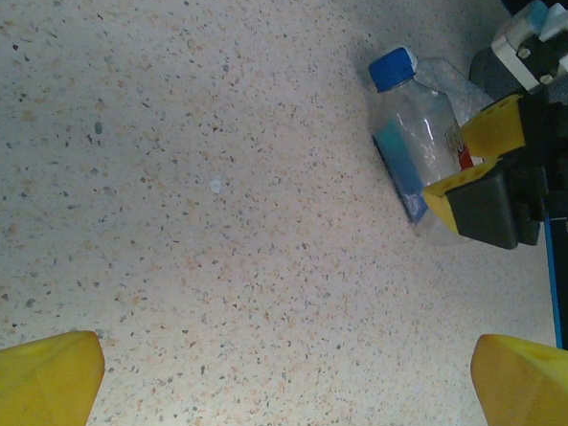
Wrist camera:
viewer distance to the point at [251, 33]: 0.23 metres.
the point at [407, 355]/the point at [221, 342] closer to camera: The point at [221, 342].
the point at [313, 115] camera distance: 0.26 metres.
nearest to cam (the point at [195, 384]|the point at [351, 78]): The point at [195, 384].
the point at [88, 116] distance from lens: 0.16 metres.
